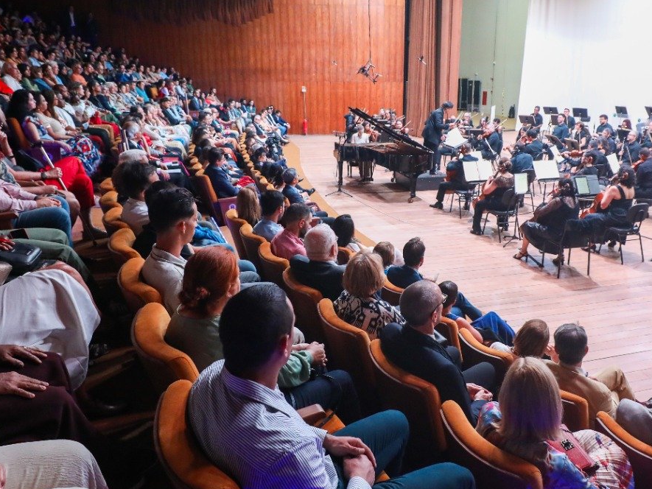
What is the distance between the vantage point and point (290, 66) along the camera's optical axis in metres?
17.3

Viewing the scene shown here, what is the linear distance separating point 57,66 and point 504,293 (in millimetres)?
8908

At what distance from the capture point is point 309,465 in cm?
132

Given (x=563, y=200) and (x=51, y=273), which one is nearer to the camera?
(x=51, y=273)

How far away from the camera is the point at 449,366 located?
202 cm

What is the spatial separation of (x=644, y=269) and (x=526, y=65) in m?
15.0

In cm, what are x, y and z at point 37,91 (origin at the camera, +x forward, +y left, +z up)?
(743, 394, 213)

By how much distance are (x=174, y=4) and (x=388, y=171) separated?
9818 mm

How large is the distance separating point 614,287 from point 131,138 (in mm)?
6066

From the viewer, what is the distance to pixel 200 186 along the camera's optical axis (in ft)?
17.6

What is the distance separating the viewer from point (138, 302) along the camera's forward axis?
240 cm

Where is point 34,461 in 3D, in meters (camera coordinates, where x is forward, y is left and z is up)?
(1.52, 0.80, -0.60)

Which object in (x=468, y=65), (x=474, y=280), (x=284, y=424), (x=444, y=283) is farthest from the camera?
(x=468, y=65)

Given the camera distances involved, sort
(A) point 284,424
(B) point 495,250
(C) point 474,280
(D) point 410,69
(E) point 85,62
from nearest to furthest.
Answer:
(A) point 284,424, (C) point 474,280, (B) point 495,250, (E) point 85,62, (D) point 410,69

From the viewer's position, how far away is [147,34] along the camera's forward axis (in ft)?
53.8

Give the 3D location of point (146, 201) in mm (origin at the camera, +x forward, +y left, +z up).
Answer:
(3726, 1241, 310)

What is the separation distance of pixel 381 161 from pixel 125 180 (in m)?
6.09

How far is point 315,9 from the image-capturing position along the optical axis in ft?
55.2

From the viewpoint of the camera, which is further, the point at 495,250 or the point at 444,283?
the point at 495,250

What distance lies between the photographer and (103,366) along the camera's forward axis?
2.77 meters

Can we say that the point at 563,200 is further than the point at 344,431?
Yes

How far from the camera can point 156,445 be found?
4.42ft

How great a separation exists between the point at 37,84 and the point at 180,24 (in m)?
9.31
